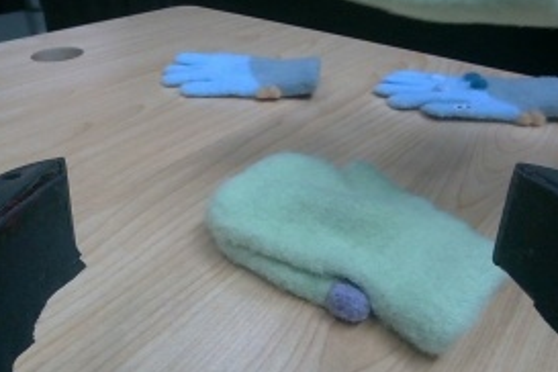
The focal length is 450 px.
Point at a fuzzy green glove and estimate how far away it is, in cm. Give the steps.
Location: (317, 223)
Endpoints: (232, 178), (483, 307)
Span in pixels = √((483 − 232)² + (307 − 178)²) = 282 px
Physical span ≈ 10.6 cm
Distance = focal length × physical span / span in pixels = 450 × 10.6 / 282 = 16.9 cm
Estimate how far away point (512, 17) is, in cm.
15.8
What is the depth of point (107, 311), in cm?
16.5
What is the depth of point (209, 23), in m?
0.551
